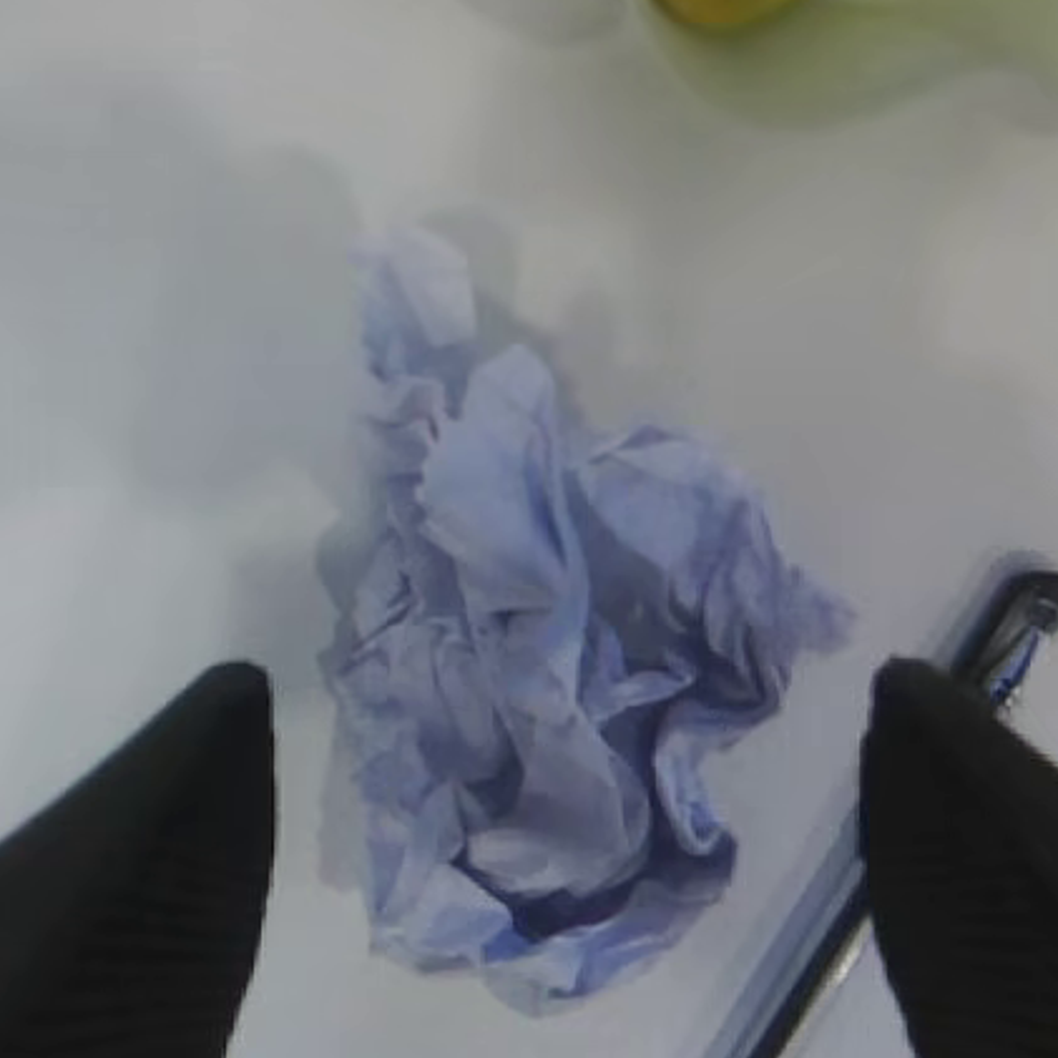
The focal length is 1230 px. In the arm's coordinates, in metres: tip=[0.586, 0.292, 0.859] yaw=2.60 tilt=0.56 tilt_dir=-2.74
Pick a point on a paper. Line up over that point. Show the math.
Paper: pixel (561, 719)
Going straight down, the gripper lands at: (398, 662)
Offset right in the image ≈ 0.010 m
Offset up in the image ≈ -0.002 m
Image right, in the arm's axes = (cos(yaw), sin(yaw)) = (cos(2.60), sin(2.60)) = (-0.857, 0.516)
Image up, in the arm's axes = (-sin(yaw), cos(yaw)) = (-0.516, -0.857)
Move = offset right · image right + offset up · image up = 0.010 · (-0.857, 0.516) + (-0.002) · (-0.516, -0.857) = (-0.008, 0.007) m
New position = tip + move = (0.586, 0.292) + (-0.008, 0.007) = (0.578, 0.299) m
Distance to move = √((-0.008)² + 0.007²) = 0.011 m
Lined up already (within 0.02 m)? 0.011 < 0.02, so yes
